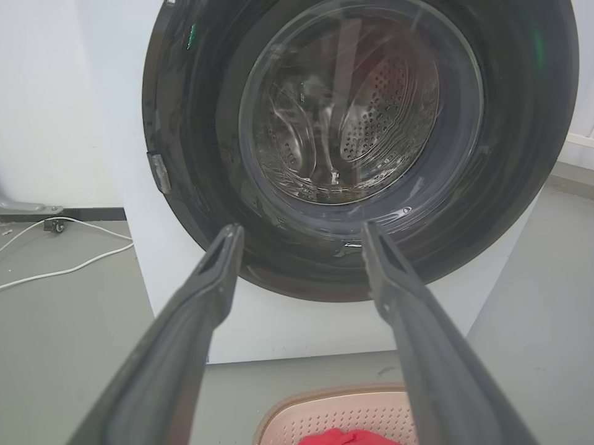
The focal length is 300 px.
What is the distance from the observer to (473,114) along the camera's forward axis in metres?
0.37

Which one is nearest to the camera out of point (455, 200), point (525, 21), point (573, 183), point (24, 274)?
point (525, 21)

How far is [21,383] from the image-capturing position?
61.5cm

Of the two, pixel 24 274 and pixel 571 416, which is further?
pixel 24 274

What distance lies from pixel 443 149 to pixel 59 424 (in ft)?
2.64

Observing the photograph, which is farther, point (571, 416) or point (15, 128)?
point (15, 128)

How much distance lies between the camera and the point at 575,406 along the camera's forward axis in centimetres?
56.8

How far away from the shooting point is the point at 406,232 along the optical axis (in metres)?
0.46

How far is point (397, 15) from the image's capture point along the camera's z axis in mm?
319

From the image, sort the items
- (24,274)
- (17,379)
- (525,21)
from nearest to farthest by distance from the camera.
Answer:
(525,21), (17,379), (24,274)

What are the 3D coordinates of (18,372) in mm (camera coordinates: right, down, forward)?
(-581, 315, 633)

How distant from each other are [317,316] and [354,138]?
32.8cm

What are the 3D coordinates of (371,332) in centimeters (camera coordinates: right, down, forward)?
(14.9, 22.2, 60.9)

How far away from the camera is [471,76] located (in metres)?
0.35

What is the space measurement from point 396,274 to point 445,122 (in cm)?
40.7

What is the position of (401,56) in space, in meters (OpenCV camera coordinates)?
(0.132, -0.209, 0.369)

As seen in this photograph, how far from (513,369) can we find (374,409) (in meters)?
0.40

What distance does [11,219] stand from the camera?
1071 millimetres

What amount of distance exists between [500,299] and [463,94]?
68.7cm

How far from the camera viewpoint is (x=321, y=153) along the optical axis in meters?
0.46

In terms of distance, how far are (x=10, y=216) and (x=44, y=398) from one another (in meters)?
0.79

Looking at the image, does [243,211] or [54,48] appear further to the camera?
[54,48]

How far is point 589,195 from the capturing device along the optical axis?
1349mm
